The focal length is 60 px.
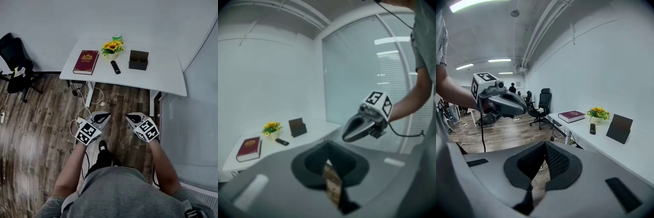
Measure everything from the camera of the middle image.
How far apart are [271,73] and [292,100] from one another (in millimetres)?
502

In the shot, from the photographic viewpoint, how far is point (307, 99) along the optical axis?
3.679 ft

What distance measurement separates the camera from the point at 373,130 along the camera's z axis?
7.31 inches

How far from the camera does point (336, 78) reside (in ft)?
2.864

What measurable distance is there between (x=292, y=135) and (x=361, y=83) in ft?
3.082

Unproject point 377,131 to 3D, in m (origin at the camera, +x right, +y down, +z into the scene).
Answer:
(0.172, 0.077, 0.177)

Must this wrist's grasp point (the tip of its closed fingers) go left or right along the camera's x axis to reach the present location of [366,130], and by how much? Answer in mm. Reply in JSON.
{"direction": "right", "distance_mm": 103}

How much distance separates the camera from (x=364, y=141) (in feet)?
2.336

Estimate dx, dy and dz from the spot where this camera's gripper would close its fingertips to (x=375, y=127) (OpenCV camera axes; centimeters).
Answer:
(14.5, 0.4, 6.2)

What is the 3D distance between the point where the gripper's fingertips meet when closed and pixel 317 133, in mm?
579

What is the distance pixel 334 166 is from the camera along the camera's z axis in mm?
80

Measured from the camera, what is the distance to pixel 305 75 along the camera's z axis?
1069 millimetres

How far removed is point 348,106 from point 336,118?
10.68 inches

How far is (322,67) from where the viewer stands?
1.004m

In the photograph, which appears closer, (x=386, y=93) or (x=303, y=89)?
(x=386, y=93)

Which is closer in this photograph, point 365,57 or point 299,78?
point 365,57

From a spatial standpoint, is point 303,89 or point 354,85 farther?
point 303,89

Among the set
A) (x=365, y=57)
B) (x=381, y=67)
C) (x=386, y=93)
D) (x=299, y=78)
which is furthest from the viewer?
(x=299, y=78)

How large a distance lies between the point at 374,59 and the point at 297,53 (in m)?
1.230

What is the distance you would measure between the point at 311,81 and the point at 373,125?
1.229m

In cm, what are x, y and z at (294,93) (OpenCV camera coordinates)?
(-51.6, -25.3, 94.0)

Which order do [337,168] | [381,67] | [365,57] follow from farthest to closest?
[365,57] → [381,67] → [337,168]

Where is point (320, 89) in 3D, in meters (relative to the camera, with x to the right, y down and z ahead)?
(-0.122, -0.346, 1.087)

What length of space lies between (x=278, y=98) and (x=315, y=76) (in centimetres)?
74.2

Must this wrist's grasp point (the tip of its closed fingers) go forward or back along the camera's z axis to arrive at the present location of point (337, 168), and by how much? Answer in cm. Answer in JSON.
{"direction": "back", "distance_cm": 3.6}

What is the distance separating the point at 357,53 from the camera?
2.038ft

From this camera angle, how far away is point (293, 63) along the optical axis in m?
0.876
